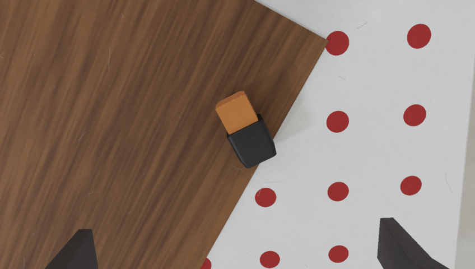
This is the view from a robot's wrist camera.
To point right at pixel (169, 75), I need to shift 3.8 cm left and 3.7 cm up.
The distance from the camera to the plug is 22.1 cm.
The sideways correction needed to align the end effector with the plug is 0.6 cm right.
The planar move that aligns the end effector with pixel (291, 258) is 3.8 cm right and 8.7 cm down.
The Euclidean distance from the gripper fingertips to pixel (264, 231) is 13.6 cm.
